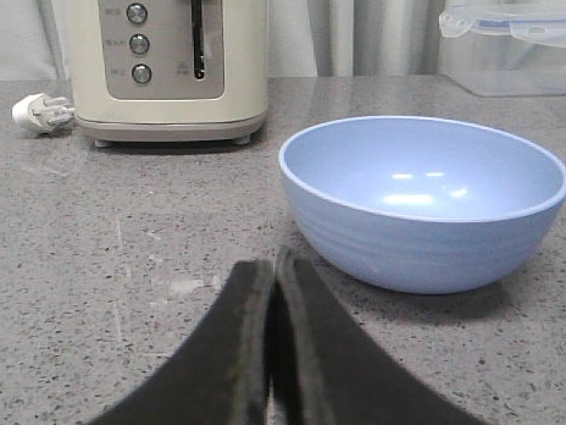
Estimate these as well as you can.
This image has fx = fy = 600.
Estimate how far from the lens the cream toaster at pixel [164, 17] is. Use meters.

0.396 m

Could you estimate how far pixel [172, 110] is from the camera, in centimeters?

42.5 cm

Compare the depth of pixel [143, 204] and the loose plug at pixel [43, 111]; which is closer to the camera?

pixel [143, 204]

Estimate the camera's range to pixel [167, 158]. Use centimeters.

44.3 cm

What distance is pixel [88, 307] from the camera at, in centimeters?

27.5 cm

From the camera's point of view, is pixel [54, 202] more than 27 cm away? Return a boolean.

true

